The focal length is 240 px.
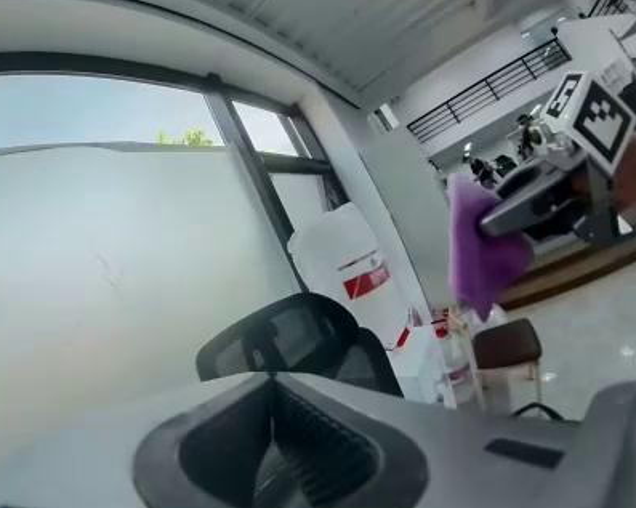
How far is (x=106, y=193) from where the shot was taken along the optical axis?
67.9 cm

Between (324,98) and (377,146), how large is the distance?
0.644 m

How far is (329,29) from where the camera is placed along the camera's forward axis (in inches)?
65.81

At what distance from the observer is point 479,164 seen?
19.675 feet

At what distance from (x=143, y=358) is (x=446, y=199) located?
79.27 inches

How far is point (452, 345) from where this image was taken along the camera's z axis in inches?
52.92

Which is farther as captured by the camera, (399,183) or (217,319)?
(399,183)

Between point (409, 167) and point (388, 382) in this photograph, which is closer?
point (388, 382)

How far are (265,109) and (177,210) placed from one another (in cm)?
139.2

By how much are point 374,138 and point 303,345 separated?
2.862m

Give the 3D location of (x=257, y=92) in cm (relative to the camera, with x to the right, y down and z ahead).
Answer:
(-43.8, -130.5, 166.7)

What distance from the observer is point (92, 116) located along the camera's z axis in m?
0.697

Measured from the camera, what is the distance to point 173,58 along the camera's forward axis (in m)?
1.000

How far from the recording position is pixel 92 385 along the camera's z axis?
0.478 m

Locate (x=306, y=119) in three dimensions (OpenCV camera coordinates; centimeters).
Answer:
(-6.6, -123.0, 204.5)

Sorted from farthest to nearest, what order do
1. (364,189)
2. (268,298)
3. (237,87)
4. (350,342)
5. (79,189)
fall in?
1. (364,189)
2. (237,87)
3. (268,298)
4. (79,189)
5. (350,342)

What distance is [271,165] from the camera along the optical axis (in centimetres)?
144.5

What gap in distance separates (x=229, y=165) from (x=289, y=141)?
900 mm

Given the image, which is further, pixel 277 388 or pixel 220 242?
pixel 220 242

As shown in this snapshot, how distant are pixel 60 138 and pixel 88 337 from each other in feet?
2.671

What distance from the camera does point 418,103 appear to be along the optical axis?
6.379 m

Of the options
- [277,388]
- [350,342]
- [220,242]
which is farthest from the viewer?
[220,242]

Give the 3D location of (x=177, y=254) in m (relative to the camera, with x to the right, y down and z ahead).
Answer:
(-0.558, 0.001, 0.854)
